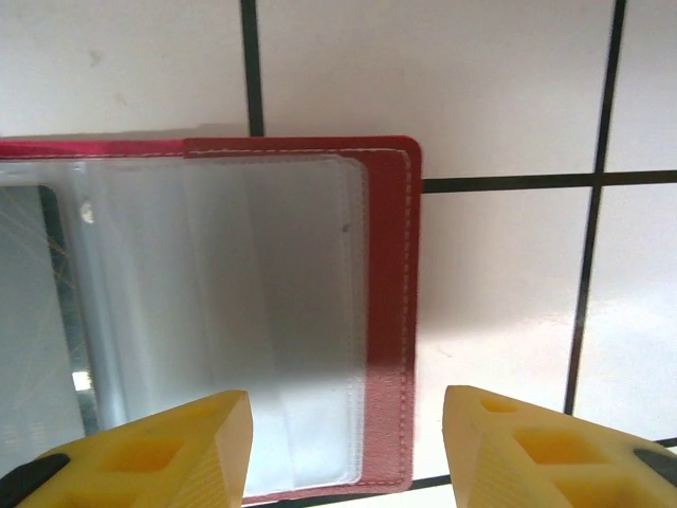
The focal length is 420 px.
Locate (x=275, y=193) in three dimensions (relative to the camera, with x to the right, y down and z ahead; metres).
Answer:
(-0.015, -0.016, 0.102)

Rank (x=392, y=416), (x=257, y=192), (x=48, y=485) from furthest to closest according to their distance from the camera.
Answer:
(x=392, y=416) > (x=257, y=192) > (x=48, y=485)

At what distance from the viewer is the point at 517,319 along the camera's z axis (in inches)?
5.18

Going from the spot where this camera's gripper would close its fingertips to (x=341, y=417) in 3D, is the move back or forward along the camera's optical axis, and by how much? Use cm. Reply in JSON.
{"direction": "forward", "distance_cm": 2.7}

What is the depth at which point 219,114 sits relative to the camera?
10.2 cm

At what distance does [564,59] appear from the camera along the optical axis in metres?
0.114

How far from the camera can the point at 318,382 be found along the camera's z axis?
116 mm

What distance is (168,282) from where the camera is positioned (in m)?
0.103

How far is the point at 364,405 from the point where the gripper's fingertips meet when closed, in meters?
0.028

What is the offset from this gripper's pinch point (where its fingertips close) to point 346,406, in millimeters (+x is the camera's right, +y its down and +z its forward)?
(0, 8, 26)

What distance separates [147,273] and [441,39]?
9.5 cm

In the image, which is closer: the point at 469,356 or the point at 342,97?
the point at 342,97

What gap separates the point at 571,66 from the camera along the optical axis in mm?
114

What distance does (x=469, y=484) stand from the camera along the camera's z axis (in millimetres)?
78

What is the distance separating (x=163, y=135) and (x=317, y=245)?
4.6 cm

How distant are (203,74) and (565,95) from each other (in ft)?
0.320

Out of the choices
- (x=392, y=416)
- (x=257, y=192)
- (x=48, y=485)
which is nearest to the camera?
(x=48, y=485)

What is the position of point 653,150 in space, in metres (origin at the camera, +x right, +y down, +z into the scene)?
(0.095, -0.033, 0.125)

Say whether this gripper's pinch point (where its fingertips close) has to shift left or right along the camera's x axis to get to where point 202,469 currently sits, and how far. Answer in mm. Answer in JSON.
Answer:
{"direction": "left", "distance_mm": 23}

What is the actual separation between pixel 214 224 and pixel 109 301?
0.103 feet

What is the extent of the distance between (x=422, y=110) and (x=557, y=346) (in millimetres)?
89

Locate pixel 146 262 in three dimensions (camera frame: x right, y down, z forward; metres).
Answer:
(-0.046, 0.001, 0.101)

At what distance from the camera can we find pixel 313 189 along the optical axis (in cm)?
10.3

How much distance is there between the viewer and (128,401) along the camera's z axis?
10.7 cm

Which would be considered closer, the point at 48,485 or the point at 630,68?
the point at 48,485

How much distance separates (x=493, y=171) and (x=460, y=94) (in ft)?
0.077

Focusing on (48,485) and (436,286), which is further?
(436,286)
